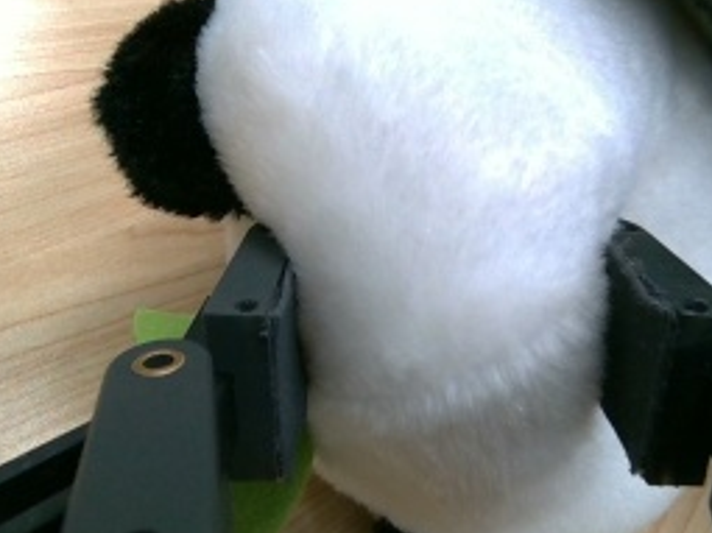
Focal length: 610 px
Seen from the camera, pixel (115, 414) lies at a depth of 6.2 centimeters.
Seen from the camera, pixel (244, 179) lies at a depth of 8.9 centimeters.
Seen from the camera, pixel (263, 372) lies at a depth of 7.5 centimeters.
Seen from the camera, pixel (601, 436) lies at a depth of 9.2 centimeters.
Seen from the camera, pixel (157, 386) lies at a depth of 6.7 centimeters.
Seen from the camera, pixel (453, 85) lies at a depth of 8.4 centimeters.
